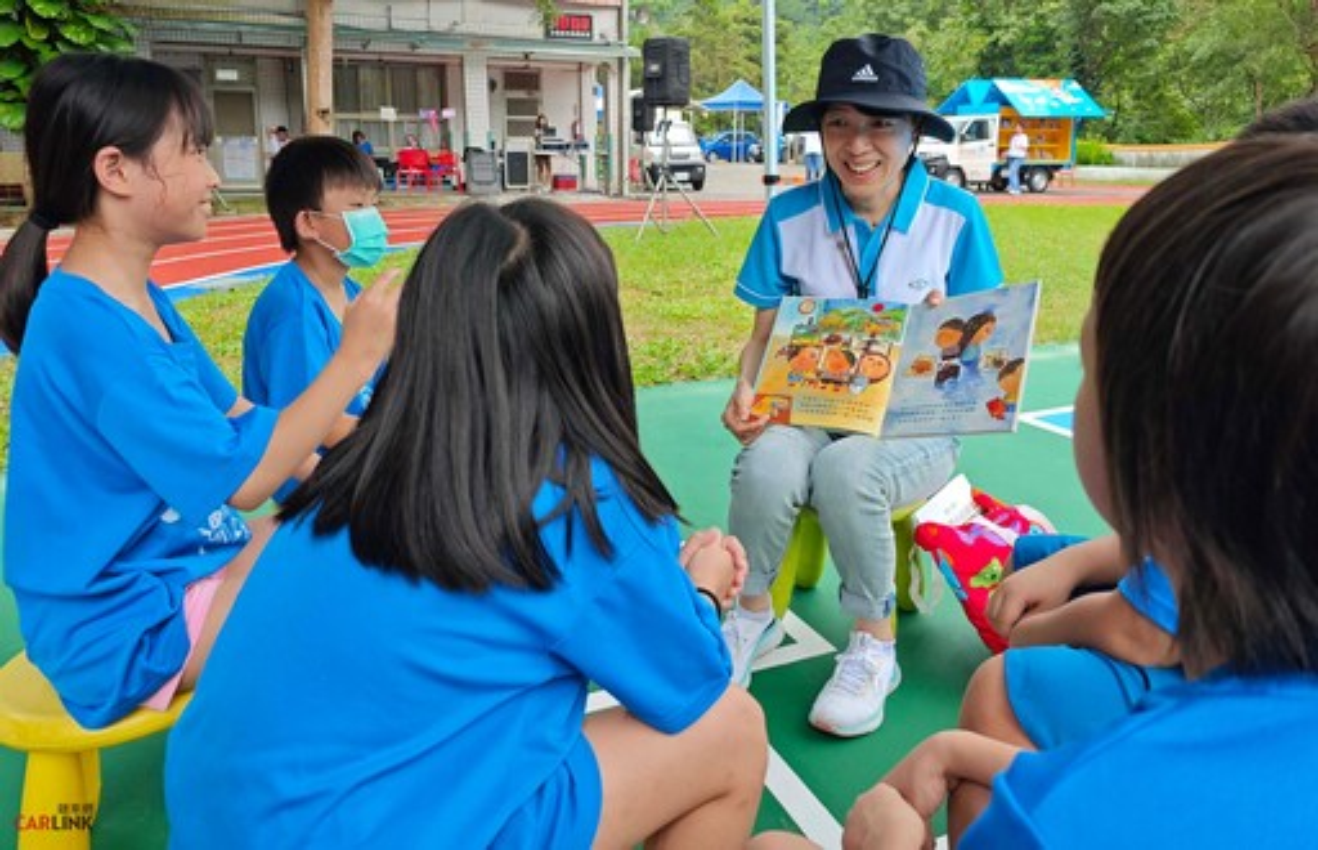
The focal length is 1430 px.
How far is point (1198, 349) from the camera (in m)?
1.222
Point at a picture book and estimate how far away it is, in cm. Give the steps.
Location: (899, 364)
Opposite edges: (760, 374), (1028, 354)
Apparent size = sqrt((1028 - 760)**2 + (374 - 354)**2) = 269 px
True size ~ 44.8 cm
Distance = focal length * true size / apparent size = 1430 * 44.8 / 269 = 238.2 cm
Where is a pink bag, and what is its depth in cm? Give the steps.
Location: (976, 549)
Opposite edges: (964, 477), (994, 652)
Apparent size = sqrt((994 - 964)**2 + (652 - 477)**2) = 178 px
True size ~ 30.3 cm
Distance = focal length * true size / apparent size = 1430 * 30.3 / 178 = 243.4 cm
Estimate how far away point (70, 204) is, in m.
1.971
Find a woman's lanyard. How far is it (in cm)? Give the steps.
Location: (881, 243)
Opposite edges: (858, 297), (904, 171)
Apparent size = sqrt((904 - 858)**2 + (297 - 171)**2) = 134 px
True size ~ 24.1 cm
Distance = focal length * true size / apparent size = 1430 * 24.1 / 134 = 257.2 cm
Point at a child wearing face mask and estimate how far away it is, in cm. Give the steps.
Location: (312, 274)
Opposite edges: (279, 500), (333, 137)
Apparent size = sqrt((333 - 279)**2 + (500 - 137)**2) = 367 px
True size ~ 66.7 cm
Distance = focal length * true size / apparent size = 1430 * 66.7 / 367 = 259.9 cm
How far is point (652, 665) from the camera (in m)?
1.672
